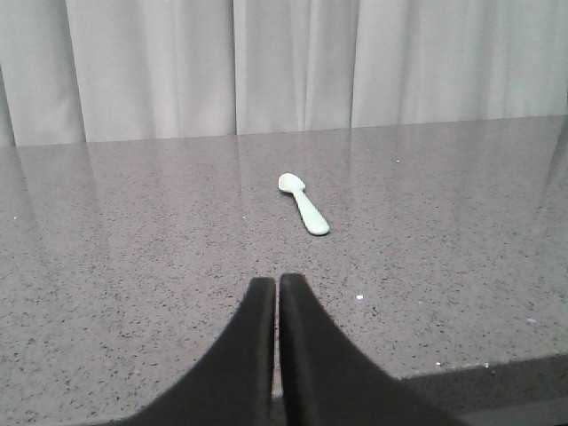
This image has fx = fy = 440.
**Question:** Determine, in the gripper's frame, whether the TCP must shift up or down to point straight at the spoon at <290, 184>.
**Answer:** down

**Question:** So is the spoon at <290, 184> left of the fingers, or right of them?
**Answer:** right

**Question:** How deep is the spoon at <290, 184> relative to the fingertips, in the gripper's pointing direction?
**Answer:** 41.3 centimetres

